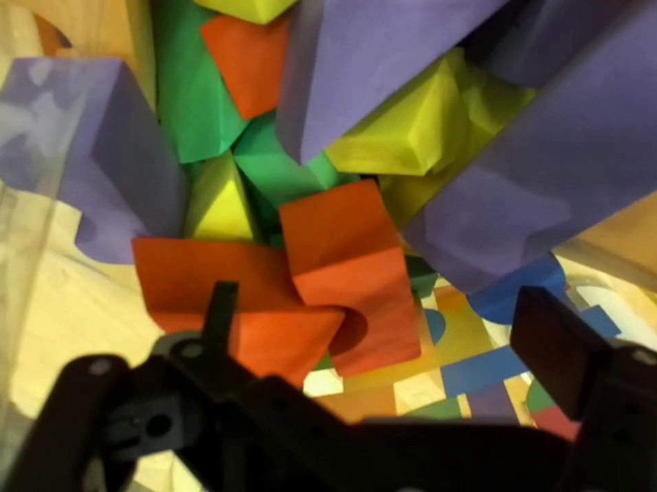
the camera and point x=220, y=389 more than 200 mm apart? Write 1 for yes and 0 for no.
0

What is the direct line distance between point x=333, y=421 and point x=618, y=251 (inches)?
4.9

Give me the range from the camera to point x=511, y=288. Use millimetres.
205

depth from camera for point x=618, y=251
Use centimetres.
16.6

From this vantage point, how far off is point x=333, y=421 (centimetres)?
8.6

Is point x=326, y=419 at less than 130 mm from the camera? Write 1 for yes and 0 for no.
1

